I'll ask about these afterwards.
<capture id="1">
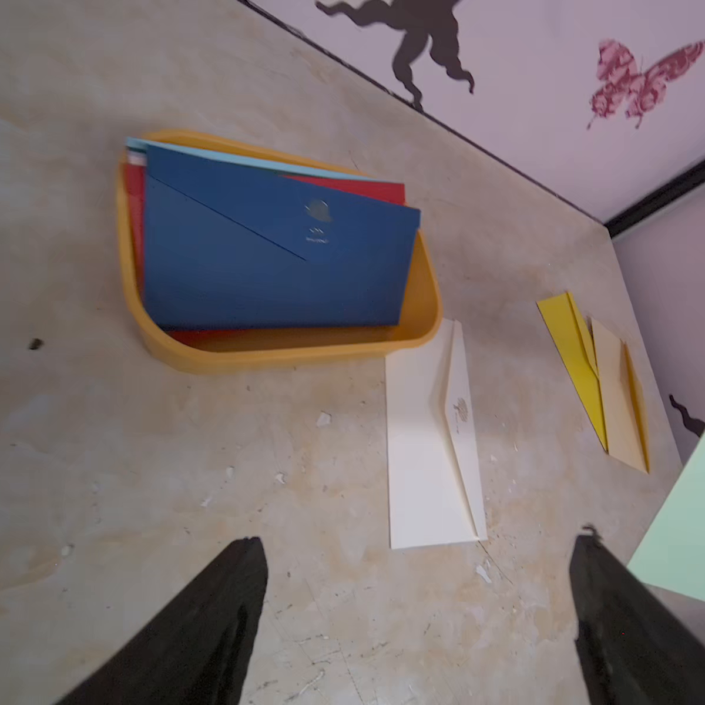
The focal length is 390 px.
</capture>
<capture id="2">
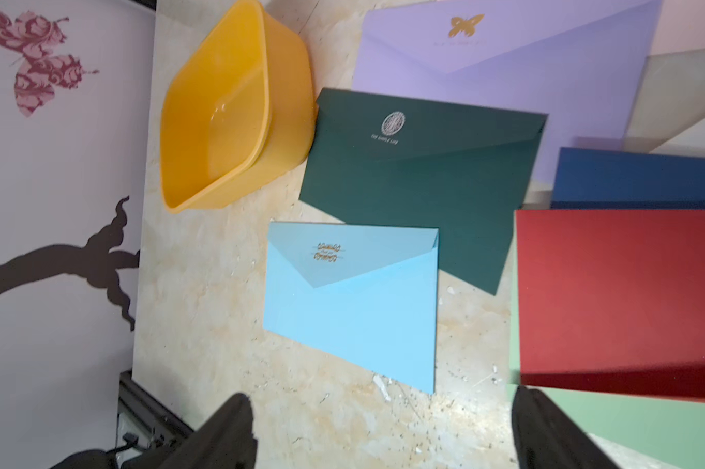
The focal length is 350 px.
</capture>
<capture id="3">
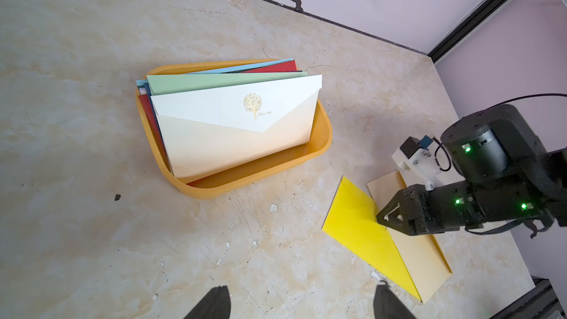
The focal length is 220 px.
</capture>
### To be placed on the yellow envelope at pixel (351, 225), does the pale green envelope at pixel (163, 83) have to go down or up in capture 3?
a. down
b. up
a.

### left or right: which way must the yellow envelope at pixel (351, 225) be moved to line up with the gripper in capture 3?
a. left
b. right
a.

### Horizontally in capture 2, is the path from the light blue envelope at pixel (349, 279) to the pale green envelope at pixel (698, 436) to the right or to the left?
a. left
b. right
b.

